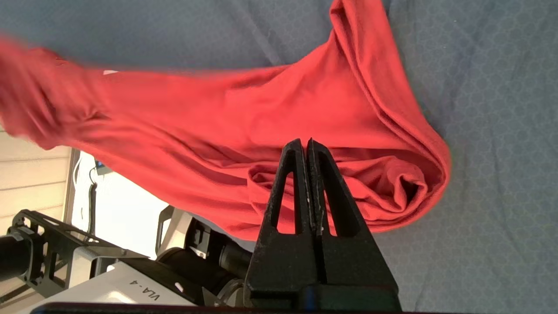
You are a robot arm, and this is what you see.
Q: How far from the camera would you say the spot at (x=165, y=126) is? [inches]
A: 11.5 inches.
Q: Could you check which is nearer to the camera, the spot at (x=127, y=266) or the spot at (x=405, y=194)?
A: The spot at (x=405, y=194).
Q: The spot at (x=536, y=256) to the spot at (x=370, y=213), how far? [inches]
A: 4.1 inches.
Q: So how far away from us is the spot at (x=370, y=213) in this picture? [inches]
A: 7.5 inches.
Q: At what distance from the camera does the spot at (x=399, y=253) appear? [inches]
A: 8.5 inches.
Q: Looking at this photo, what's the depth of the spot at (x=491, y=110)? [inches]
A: 6.9 inches.
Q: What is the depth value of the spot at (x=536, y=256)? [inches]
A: 7.0 inches.
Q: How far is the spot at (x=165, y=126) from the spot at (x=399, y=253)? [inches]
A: 9.8 inches.
